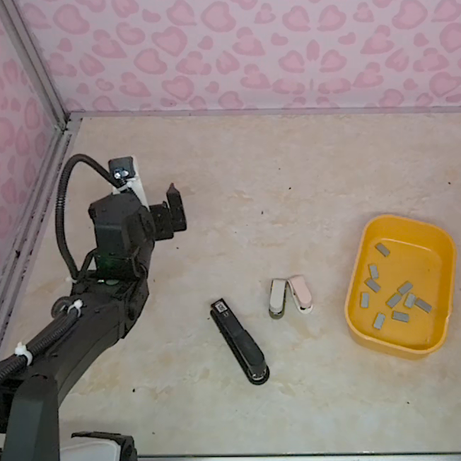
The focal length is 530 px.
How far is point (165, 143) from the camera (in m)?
1.184
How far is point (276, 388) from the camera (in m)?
0.846
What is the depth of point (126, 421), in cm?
81.3
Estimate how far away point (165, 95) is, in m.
1.234
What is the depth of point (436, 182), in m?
1.107
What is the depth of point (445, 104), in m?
1.268
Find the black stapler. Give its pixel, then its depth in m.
(247, 351), 0.848 m
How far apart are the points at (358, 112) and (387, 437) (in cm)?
68.1
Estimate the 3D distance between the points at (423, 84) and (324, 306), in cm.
57.6
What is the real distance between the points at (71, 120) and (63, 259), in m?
0.680
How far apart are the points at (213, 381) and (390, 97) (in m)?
0.735
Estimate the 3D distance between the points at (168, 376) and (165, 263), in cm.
20.4
